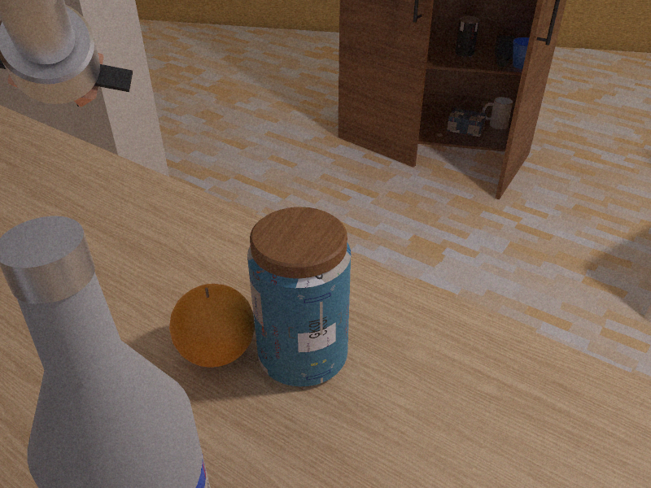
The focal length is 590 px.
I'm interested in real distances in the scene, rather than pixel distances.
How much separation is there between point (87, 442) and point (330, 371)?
0.984 ft

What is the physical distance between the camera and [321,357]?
50.7 cm

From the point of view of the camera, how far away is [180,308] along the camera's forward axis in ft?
1.71

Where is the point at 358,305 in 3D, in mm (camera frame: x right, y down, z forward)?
(34, 64, 614)

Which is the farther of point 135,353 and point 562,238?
point 562,238

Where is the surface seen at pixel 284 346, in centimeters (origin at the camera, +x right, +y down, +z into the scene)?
(-3.4, 8.6, 49.6)

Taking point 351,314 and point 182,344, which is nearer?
point 182,344

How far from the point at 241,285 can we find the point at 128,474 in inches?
15.17

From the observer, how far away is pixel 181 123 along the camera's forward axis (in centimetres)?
230.4

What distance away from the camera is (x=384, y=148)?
6.836ft

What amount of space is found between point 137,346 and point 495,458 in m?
0.34

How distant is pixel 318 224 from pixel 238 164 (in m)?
1.63

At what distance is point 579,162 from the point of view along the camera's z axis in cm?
207.1

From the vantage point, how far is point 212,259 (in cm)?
67.1

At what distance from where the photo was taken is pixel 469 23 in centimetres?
197.4

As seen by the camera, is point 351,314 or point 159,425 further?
point 351,314

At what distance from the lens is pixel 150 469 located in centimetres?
26.1
